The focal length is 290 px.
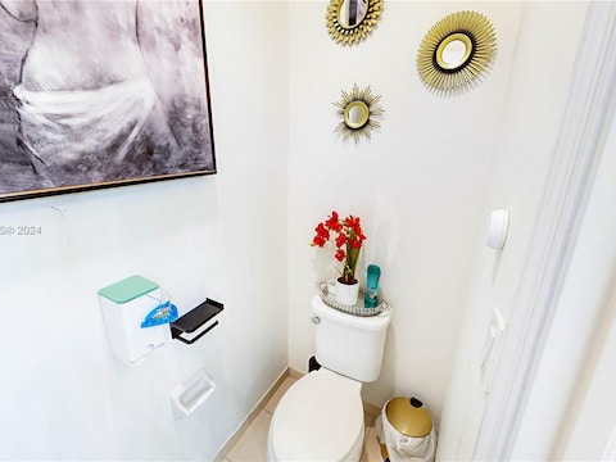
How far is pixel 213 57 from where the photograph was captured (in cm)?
94

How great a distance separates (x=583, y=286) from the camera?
362mm

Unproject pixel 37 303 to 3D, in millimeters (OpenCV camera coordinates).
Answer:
(-625, 167, 619)

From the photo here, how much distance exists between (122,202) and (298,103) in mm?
898

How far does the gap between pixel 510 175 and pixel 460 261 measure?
534 mm

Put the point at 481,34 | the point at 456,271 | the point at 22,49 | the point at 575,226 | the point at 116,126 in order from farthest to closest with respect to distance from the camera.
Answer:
the point at 456,271 > the point at 481,34 > the point at 116,126 > the point at 22,49 > the point at 575,226

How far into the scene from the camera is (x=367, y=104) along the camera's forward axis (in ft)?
3.92

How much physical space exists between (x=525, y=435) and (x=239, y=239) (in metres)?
1.00

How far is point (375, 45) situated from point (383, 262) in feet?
2.92

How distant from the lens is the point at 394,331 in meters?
1.43

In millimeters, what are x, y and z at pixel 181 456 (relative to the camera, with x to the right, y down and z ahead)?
(-512, 903, 1120)

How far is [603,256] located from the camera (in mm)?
345

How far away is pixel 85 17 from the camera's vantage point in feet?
1.94

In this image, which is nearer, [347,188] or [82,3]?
[82,3]

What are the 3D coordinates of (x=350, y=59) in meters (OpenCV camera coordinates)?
(0.17, -0.69, 1.18)

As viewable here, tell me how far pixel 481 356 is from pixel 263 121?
108cm

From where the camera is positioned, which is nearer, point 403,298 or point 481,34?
point 481,34

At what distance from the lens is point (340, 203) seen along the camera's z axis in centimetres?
136

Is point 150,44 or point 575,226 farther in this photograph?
point 150,44

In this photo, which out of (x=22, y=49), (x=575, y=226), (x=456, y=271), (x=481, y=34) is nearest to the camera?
(x=575, y=226)

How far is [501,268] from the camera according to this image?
0.69m

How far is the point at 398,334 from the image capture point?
1428mm

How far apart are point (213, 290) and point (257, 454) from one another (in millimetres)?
932
